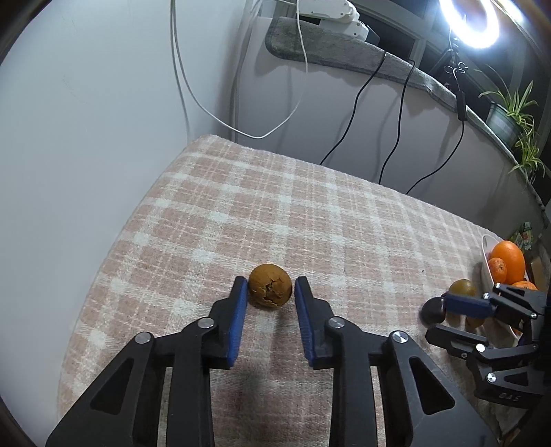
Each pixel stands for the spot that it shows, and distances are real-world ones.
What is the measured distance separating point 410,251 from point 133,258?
0.247 meters

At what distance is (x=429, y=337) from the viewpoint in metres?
0.113

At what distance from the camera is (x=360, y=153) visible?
0.413 m

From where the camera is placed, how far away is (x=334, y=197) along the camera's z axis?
8.34 inches

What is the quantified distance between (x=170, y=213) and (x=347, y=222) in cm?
15.8

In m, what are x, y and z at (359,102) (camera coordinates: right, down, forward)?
(0.169, -0.244, 0.331)

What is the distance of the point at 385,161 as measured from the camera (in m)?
0.411

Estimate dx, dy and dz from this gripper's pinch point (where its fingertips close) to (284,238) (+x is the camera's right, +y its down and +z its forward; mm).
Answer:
(11, -27, 34)

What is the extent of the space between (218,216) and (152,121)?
0.342ft

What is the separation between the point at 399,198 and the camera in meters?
0.242

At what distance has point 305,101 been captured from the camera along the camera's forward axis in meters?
0.347

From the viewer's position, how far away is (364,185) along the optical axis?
0.241 metres

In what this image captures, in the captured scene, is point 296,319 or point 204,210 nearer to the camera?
point 296,319

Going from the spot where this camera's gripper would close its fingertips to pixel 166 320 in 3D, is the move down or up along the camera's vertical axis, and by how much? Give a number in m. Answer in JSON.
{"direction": "down", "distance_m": 0.020}

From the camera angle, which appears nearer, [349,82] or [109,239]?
[109,239]

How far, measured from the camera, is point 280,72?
30.7 cm

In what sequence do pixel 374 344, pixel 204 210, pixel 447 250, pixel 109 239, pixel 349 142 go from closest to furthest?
pixel 374 344 < pixel 109 239 < pixel 204 210 < pixel 447 250 < pixel 349 142

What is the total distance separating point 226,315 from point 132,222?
0.117 metres

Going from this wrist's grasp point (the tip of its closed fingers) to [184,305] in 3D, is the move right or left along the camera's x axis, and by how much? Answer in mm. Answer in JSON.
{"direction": "left", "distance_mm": 53}

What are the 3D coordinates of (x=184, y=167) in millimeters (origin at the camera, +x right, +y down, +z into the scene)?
(-89, -63, 197)

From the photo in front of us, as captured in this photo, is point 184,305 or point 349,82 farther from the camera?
point 349,82

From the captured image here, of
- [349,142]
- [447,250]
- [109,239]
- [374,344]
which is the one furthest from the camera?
[349,142]

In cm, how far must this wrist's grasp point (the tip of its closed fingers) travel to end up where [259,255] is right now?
2.7

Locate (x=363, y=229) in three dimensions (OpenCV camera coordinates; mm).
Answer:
(88, 1, 189)

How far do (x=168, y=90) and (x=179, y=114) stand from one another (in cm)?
4.1

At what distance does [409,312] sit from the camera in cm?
13.8

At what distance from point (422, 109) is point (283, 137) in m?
0.312
